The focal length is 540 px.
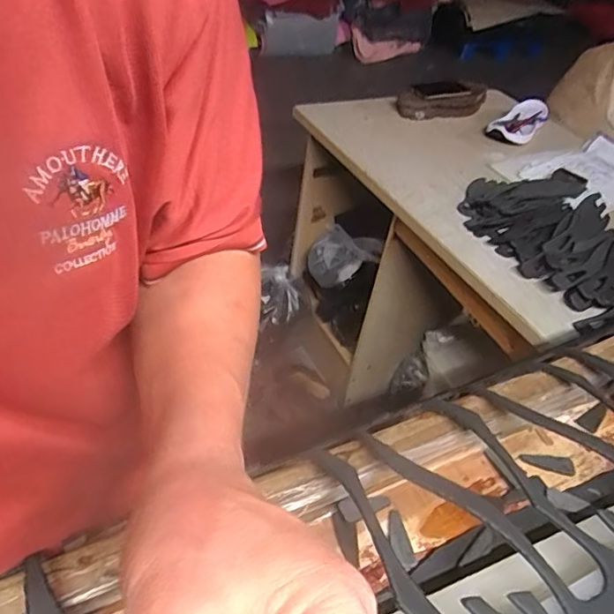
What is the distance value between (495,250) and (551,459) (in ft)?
1.956

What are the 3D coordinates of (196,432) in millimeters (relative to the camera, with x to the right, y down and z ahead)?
(-45, 51, 217)

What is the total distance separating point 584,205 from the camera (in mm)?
977

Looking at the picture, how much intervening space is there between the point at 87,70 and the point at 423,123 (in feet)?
4.086

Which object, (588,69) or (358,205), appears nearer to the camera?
(358,205)

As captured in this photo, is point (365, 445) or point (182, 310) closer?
point (182, 310)

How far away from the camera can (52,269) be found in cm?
21.3

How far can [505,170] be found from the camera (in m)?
1.200

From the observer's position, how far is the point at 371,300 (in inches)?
50.69

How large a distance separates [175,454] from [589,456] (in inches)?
14.03

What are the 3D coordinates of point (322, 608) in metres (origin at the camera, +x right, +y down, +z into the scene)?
(0.004, 0.085, 0.153)

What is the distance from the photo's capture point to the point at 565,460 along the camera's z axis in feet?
1.378

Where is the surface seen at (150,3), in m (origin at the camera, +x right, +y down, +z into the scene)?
(-0.061, -0.118, 0.210)

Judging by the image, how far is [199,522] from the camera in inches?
6.76

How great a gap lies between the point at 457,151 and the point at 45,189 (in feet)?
3.885

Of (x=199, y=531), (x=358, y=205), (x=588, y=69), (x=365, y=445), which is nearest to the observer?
(x=199, y=531)

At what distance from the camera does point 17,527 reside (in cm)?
27.1

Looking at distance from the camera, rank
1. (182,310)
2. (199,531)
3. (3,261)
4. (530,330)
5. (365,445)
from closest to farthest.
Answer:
1. (199,531)
2. (3,261)
3. (182,310)
4. (365,445)
5. (530,330)

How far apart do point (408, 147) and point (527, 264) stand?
0.443 metres

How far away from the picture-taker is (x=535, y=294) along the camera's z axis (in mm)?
888

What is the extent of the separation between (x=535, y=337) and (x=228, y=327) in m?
0.658

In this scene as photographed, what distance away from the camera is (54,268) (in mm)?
214

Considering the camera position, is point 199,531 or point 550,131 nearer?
point 199,531
